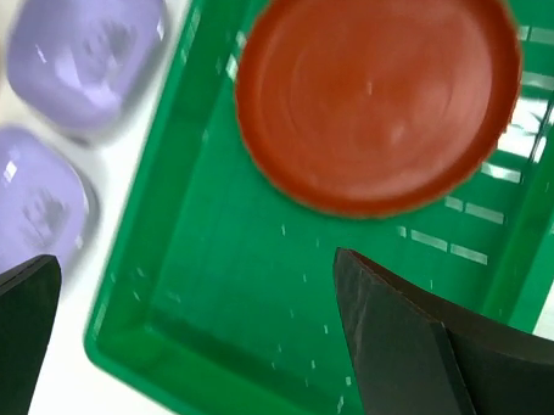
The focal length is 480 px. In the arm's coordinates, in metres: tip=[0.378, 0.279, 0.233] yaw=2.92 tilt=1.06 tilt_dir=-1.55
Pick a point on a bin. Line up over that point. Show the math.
Bin: at (192, 380)
Where the gripper would land: (322, 262)
Offset right in the picture ≈ -0.088 m
Offset up in the picture ≈ -0.080 m
Picture right, in the arm's axes = (cos(yaw), sin(yaw)) = (cos(2.92), sin(2.92)) = (-0.976, 0.220)
Picture up, in the arm's axes = (-sin(yaw), cos(yaw)) = (-0.220, -0.976)
Move = offset right × picture right + offset up × picture up = -0.088 × (-0.976, 0.220) + (-0.080) × (-0.220, -0.976) = (0.103, 0.059) m
Goal = tip + move = (0.378, 0.279) + (0.103, 0.059) = (0.481, 0.338) m
Distance to move = √(0.103² + 0.059²) = 0.119 m
Lined up already (within 0.02 m)? 0.119 ≥ 0.02, so no
